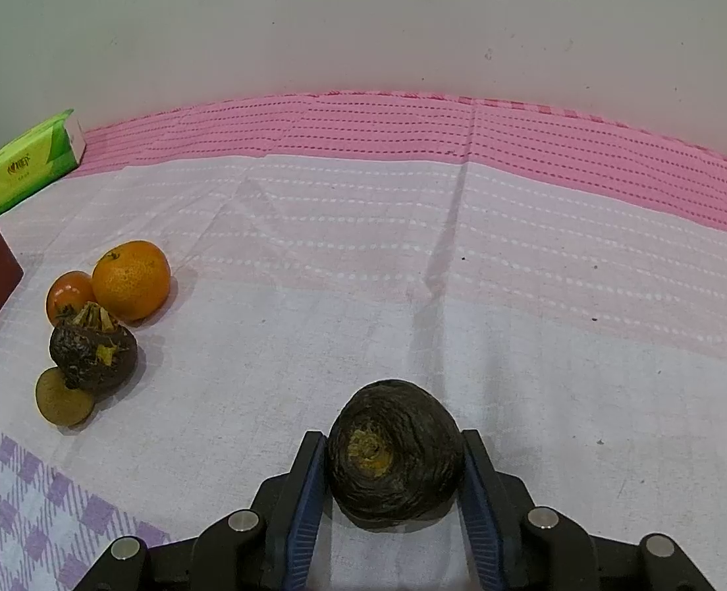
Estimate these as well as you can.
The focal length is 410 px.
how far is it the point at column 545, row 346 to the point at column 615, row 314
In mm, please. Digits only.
43
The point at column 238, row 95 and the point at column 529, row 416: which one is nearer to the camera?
point at column 529, row 416
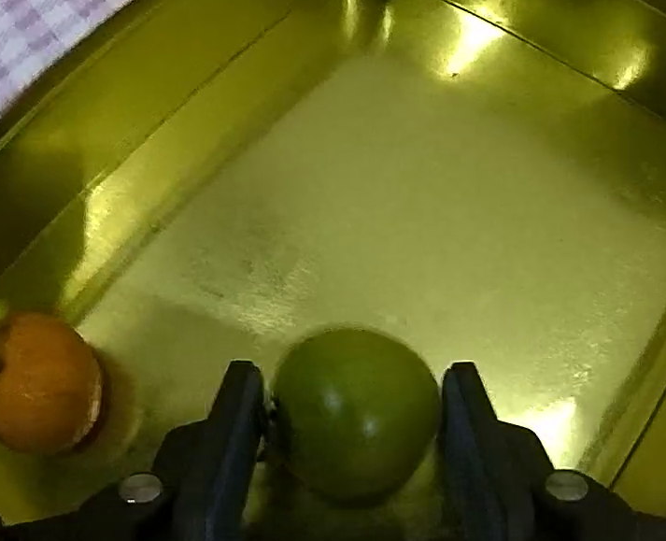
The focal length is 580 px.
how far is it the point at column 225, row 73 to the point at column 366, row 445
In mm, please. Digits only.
137
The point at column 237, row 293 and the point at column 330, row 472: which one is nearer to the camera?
point at column 330, row 472
